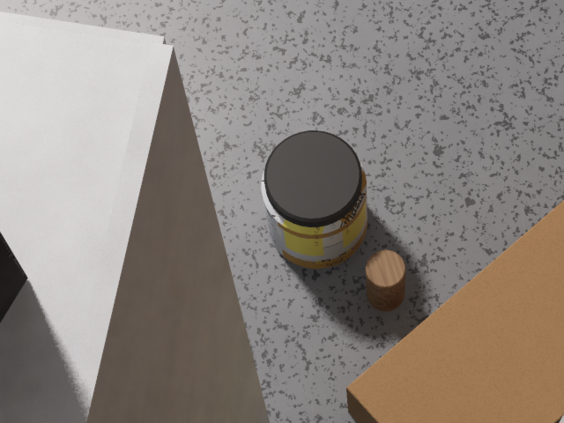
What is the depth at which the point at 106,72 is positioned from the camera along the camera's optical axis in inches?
28.09

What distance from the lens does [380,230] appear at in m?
1.370

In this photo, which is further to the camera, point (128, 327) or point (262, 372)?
point (262, 372)

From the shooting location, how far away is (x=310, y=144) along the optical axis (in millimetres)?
1286

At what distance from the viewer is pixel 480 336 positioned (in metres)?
1.264

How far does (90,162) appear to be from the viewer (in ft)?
2.299

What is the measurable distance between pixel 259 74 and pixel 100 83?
71.1 centimetres

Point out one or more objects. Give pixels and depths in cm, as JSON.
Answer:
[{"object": "cylinder", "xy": [385, 280], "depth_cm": 129.4}]

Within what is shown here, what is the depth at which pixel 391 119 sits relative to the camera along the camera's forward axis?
4.594 ft

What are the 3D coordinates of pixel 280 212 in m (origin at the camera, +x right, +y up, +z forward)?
(-0.001, -0.001, 1.276)

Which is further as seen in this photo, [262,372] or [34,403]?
[262,372]

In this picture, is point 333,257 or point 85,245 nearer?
point 85,245

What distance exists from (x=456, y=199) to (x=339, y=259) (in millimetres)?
102

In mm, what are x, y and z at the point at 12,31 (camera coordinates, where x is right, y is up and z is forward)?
(-106, 71, 722)

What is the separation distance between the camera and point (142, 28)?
143.8cm

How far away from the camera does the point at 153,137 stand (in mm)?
706

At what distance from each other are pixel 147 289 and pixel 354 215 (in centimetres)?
55.3

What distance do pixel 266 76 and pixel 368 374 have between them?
279mm
